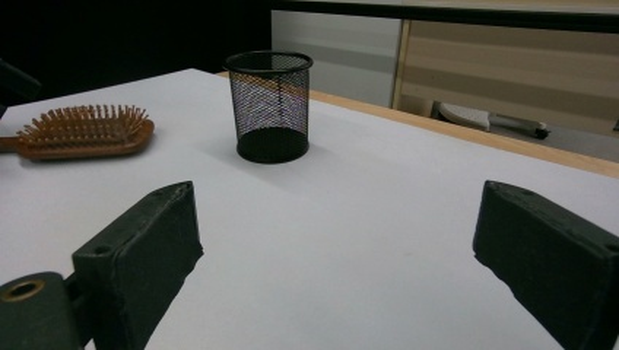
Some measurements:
camera to the hairbrush at [83, 134] distance pls Answer: 351 mm
Which of the point at [241, 120] and the point at [111, 210] is the camera farther from? Answer: the point at [241, 120]
How far would I have to move to get from the hairbrush at [83, 134] to the point at [111, 210] in a straight line? Answer: 142 mm
What is the depth value of the point at [247, 146]? Answer: 333 mm
